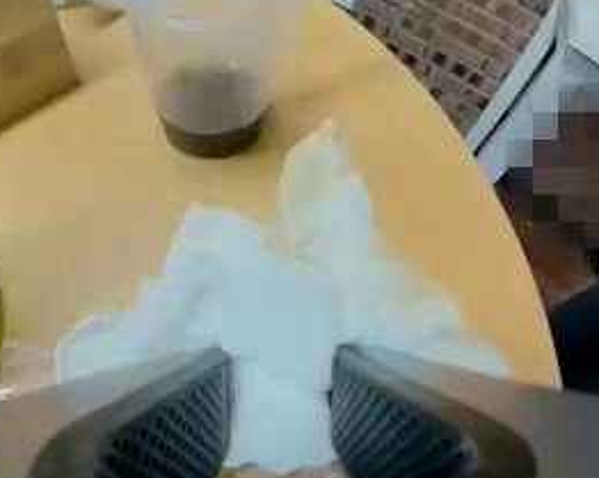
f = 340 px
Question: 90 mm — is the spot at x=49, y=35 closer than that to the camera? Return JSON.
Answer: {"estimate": false}

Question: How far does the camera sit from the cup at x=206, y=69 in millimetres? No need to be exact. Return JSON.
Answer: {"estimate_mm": 120}

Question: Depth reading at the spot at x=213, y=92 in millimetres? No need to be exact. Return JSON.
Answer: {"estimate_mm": 131}

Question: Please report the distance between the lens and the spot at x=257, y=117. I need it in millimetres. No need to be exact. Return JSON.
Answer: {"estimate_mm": 160}

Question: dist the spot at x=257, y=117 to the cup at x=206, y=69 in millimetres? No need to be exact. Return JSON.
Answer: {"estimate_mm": 43}

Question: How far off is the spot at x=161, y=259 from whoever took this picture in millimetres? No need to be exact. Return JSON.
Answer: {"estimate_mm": 141}

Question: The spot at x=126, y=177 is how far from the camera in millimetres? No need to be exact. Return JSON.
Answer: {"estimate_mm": 155}

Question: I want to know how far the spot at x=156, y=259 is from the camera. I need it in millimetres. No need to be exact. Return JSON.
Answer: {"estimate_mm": 141}

